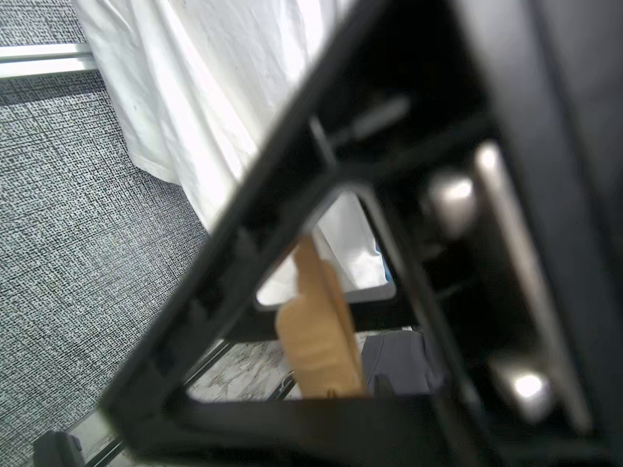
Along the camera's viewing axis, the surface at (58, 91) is 43.6 cm out.
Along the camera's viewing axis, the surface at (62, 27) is 42.1 cm out.
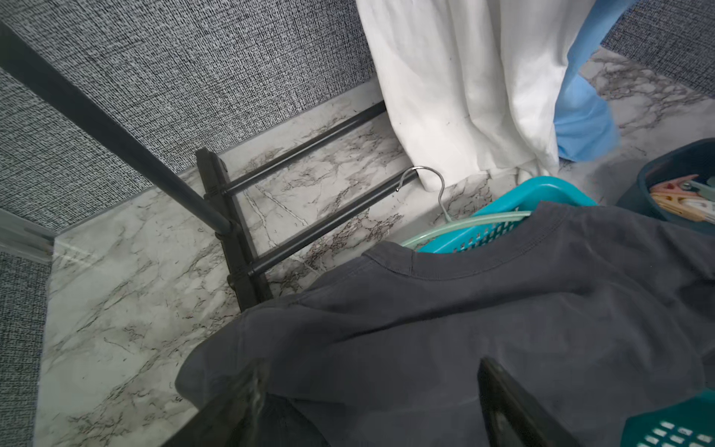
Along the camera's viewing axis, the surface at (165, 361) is 32.0 cm out.
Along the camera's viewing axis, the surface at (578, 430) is 20.2 cm out.
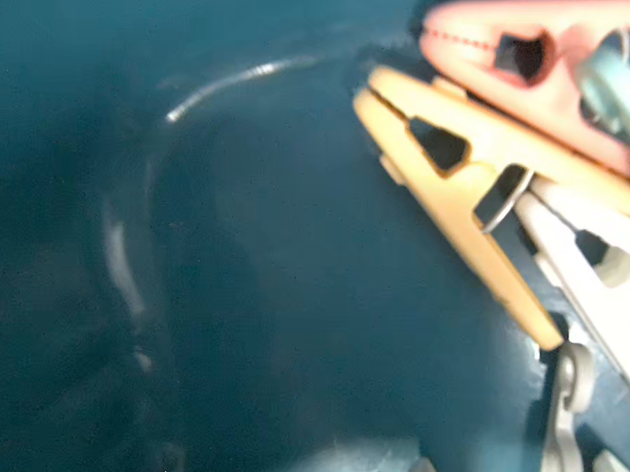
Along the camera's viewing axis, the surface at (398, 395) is 10.5 cm out.
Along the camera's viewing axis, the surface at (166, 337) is 11.5 cm out.
